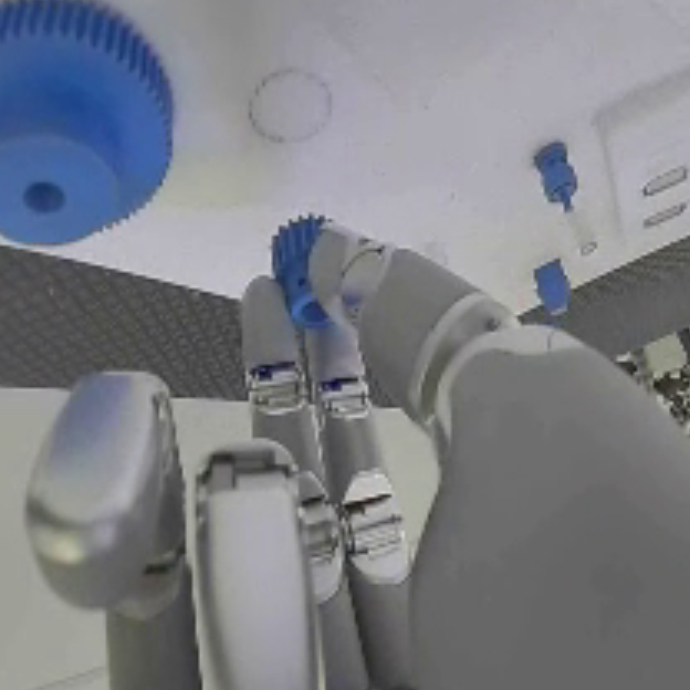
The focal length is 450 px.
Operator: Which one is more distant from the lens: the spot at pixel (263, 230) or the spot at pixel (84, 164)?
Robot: the spot at pixel (263, 230)
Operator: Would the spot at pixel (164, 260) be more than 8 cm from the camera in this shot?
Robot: yes
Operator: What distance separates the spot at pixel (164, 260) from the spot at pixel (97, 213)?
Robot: 6.8 cm
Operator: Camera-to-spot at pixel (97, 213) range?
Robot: 10.8 cm
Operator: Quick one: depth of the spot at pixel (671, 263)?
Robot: 29.7 cm
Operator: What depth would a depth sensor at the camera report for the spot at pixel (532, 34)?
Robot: 11.0 cm
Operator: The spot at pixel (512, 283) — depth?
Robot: 26.5 cm
